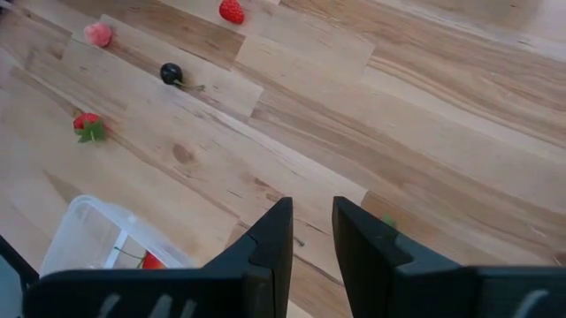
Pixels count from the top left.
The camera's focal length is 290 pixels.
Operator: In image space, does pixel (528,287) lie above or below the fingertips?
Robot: below
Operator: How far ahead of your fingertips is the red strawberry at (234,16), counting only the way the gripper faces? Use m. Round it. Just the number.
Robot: 0.26
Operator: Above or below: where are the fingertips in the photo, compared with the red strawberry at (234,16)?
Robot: below
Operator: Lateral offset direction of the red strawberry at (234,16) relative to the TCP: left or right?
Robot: left
